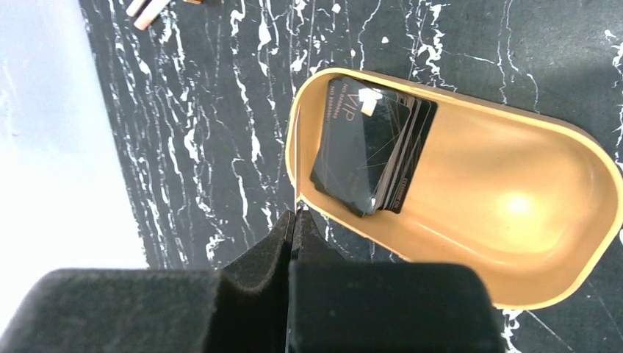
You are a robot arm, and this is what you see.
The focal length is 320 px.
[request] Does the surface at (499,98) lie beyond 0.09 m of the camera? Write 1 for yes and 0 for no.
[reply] 1
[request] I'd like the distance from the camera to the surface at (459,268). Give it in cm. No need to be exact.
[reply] 3 cm
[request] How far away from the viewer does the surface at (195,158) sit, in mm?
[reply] 414 mm
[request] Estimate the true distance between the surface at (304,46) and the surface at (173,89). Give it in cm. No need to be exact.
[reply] 22 cm
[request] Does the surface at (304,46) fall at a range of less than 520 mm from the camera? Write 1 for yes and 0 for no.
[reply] 1
